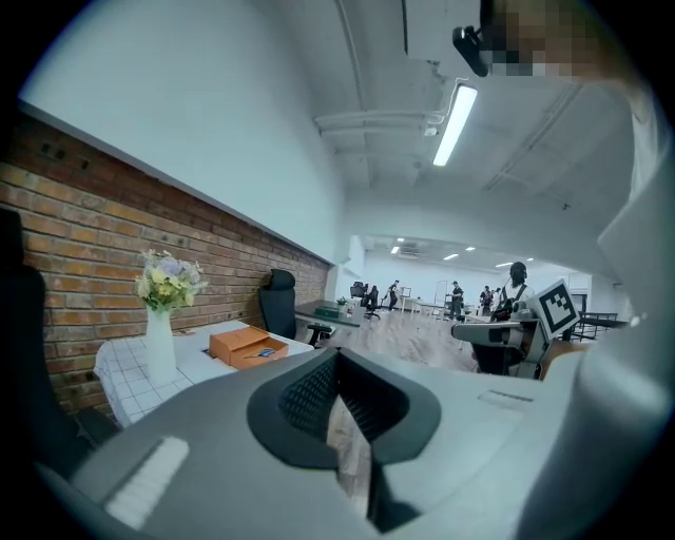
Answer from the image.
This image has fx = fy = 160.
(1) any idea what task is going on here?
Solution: It's not clear, but it could be a tabletop handling job with the open box, since nothing is visibly being gripped yet.
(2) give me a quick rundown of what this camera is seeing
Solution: It's a fisheye view of a large open room with a brick and white wall on the left and a light wood-look floor. A table with a checked cloth holds a vase of flowers and an orange-brown box, with black office chairs nearby. Several people or robot-like figures are further back, and part of a person with a blurred face is at the top right.
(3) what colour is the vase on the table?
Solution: The vase is white.
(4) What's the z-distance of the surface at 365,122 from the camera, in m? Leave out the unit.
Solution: 1.41
